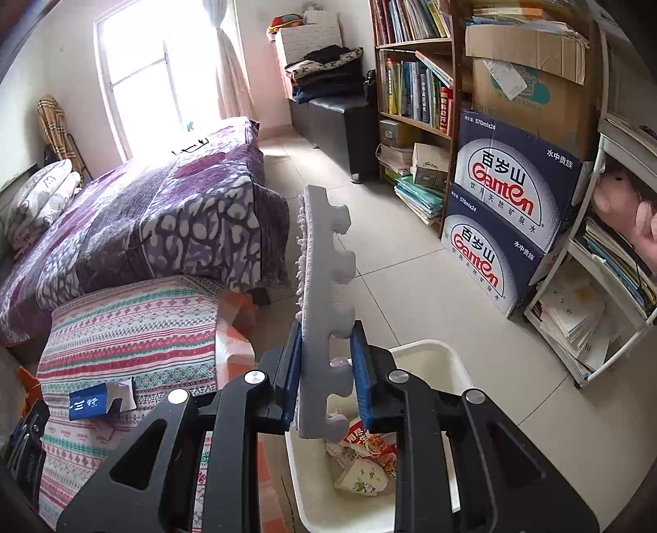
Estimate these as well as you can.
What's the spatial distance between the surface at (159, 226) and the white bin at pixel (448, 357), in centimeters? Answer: 58.1 centimeters.
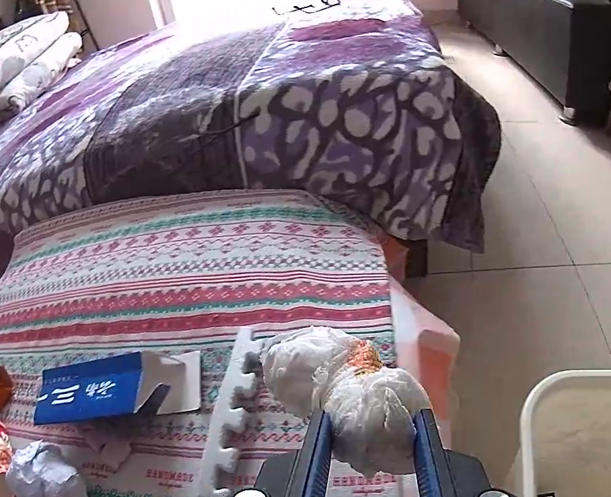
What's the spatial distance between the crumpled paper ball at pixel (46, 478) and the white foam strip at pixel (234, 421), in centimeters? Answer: 15.9 centimeters.
